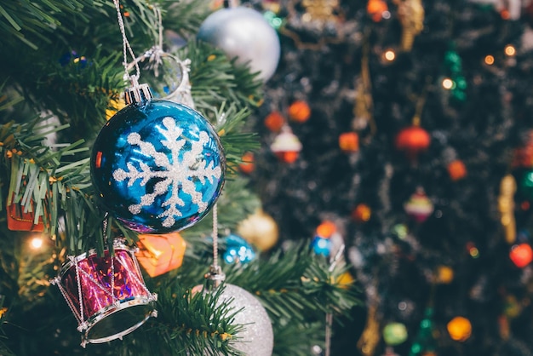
[INFO] the orange ornament at pixel (x=160, y=252) physical width: 1 inch
[INFO] far object the teal ornament at pixel (x=157, y=166) vs the orange ornament at pixel (x=160, y=252): the orange ornament
[INFO] the silver bauble at pixel (x=243, y=38) distance to camera: 20 inches
